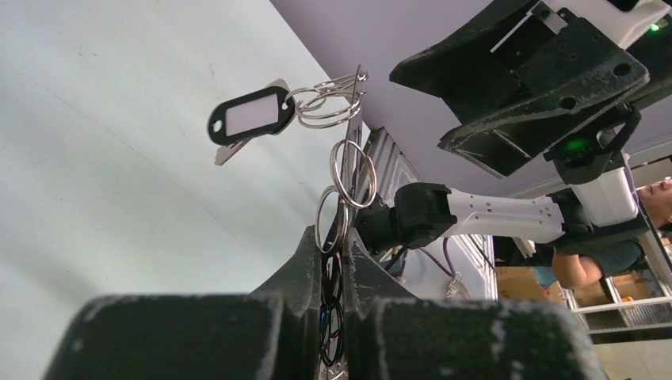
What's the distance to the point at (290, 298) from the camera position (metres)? ~0.072 m
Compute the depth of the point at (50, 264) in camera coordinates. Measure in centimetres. ~25.5 cm
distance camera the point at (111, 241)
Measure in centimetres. ~29.1 cm
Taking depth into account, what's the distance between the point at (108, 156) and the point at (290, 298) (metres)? ~0.323 m
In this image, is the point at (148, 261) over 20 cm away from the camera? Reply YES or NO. YES
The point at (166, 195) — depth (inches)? ~13.6 in
